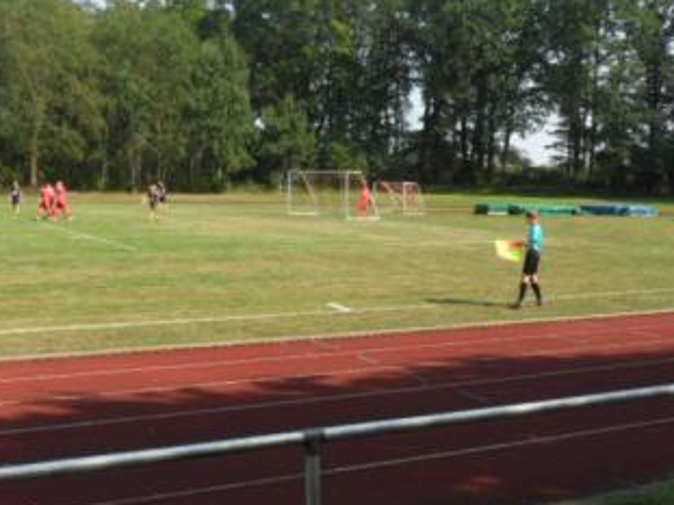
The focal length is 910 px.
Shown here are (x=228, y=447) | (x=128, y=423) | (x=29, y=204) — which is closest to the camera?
(x=228, y=447)

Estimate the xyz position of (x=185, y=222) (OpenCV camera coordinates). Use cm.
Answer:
(-702, -137, 4296)

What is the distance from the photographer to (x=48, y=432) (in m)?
9.66

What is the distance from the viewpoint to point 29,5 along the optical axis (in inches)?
3038

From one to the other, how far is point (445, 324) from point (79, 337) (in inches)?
246

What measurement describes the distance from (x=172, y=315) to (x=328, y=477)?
31.2 feet

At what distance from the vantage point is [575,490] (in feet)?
25.9

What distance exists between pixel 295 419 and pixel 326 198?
5739 centimetres

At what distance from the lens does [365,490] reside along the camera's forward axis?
25.7 ft

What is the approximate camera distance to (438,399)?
432 inches

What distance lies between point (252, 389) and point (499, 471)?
13.3 ft

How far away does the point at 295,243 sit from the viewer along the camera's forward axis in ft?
105

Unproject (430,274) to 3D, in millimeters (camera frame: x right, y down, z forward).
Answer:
(2459, 582, 24006)

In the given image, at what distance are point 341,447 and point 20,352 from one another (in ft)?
21.7

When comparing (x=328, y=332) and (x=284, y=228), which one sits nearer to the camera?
(x=328, y=332)

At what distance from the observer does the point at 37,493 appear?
7760mm

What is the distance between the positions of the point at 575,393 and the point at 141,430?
529 centimetres

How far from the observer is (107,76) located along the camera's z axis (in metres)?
81.7

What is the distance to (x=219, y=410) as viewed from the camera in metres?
10.5

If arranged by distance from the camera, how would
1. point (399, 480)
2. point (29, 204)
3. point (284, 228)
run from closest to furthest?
point (399, 480) < point (284, 228) < point (29, 204)

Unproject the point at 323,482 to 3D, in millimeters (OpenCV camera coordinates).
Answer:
(-114, 2025, 7958)

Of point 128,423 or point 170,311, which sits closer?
point 128,423

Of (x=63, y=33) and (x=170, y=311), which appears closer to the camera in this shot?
(x=170, y=311)
